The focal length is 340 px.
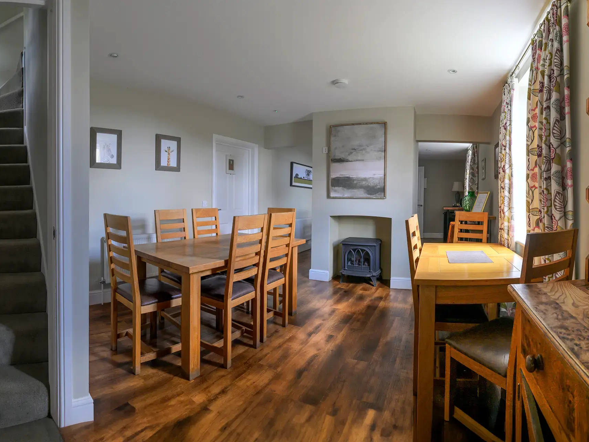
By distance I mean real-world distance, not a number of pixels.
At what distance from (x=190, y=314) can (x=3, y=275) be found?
3.67 feet

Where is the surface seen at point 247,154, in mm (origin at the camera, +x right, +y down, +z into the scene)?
(-750, -1058, 5428)

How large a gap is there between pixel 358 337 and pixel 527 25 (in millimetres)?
2542

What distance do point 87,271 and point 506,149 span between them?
10.8ft

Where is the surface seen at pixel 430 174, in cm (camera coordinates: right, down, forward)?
(383, -130, 967)

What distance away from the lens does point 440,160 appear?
31.4 ft

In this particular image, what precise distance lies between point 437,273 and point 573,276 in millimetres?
760

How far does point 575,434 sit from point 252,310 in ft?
8.08

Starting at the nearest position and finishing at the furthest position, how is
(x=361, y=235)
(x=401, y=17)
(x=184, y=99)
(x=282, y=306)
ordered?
(x=401, y=17), (x=282, y=306), (x=184, y=99), (x=361, y=235)

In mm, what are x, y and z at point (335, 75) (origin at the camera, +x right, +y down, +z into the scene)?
(392, -1402, 3289)

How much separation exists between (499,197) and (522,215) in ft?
0.97

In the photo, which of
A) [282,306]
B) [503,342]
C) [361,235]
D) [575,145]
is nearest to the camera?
[503,342]

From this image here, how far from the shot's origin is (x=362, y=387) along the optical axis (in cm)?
201

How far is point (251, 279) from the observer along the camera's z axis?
2.92m

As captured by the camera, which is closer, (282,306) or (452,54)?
(452,54)

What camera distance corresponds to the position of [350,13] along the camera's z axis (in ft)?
7.21

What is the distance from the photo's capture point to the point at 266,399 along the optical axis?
1.88 metres

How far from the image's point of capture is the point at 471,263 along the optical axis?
2.05 metres

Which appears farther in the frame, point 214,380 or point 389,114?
point 389,114

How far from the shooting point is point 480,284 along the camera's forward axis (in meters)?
1.62

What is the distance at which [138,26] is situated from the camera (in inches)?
94.1

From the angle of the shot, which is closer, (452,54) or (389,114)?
(452,54)

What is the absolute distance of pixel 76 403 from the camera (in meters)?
1.63
